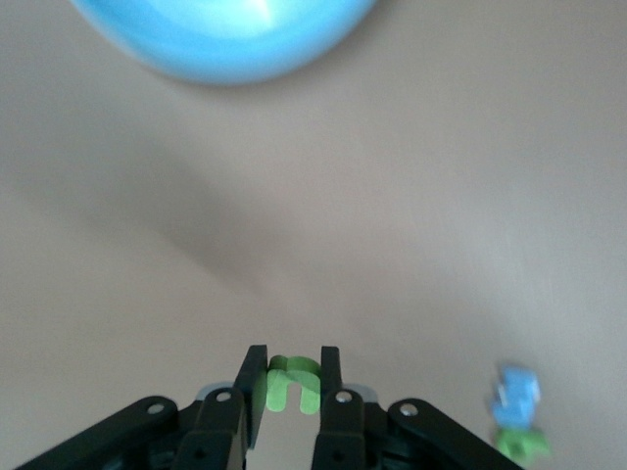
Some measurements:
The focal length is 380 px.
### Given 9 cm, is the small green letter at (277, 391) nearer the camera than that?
no

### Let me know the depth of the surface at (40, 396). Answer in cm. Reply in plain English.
The distance between the lens and the surface at (40, 396) is 28.1 cm.

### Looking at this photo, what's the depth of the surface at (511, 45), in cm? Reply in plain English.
The surface at (511, 45) lies at roughly 21.5 cm from the camera.

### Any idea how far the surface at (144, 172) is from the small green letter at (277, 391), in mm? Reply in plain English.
The direct distance between the surface at (144, 172) and the small green letter at (277, 391) works out to 163 mm.

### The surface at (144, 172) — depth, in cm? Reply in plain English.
The range from the camera to the surface at (144, 172) is 24.0 cm.

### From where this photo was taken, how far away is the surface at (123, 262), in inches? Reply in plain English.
The depth of the surface at (123, 262) is 10.0 in.

